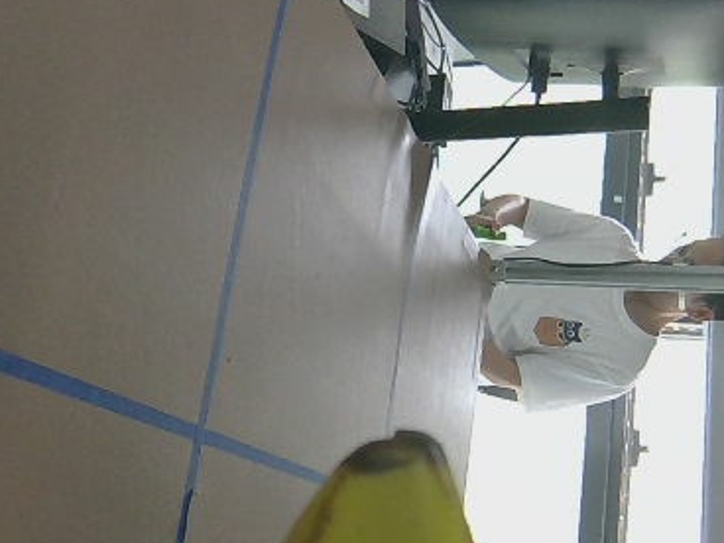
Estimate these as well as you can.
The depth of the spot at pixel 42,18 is 43.9cm.
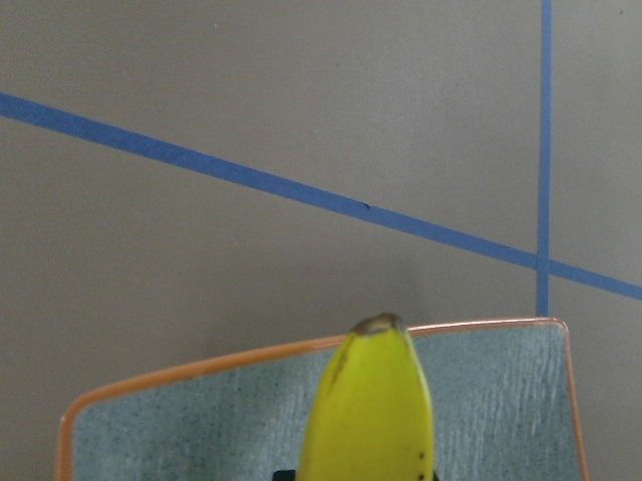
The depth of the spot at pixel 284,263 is 23.5cm.
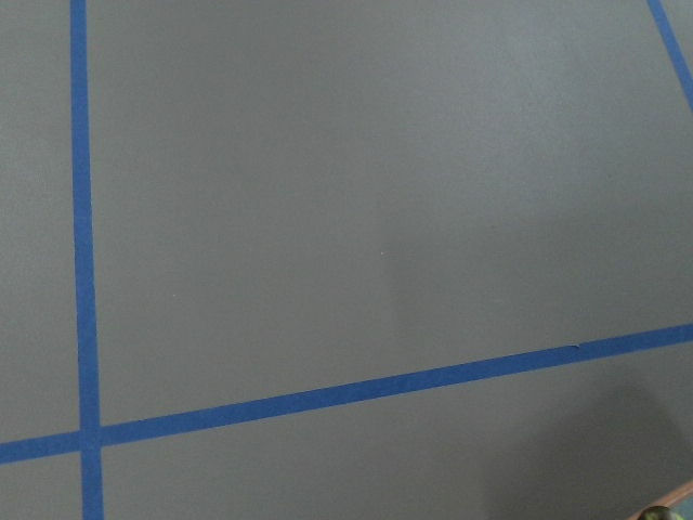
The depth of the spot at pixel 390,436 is 26.9cm.
